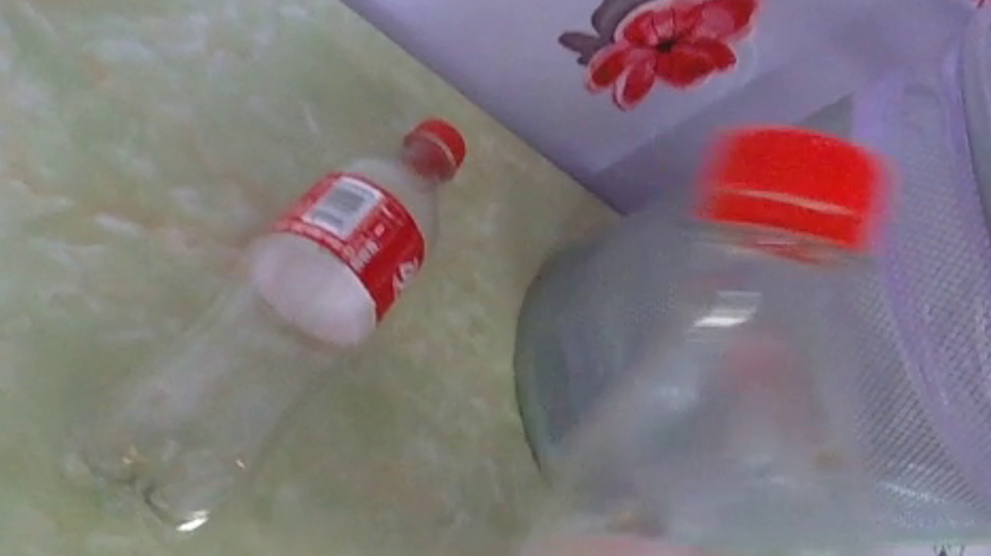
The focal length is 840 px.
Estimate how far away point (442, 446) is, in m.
0.433
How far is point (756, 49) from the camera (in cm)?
49.5
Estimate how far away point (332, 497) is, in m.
0.378
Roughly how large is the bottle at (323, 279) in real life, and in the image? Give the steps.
Real span ≈ 22.9 cm
Edges: (130, 489), (459, 134)
Span in pixels = sqrt((459 - 130)^2 + (489 - 134)^2) = 484 px
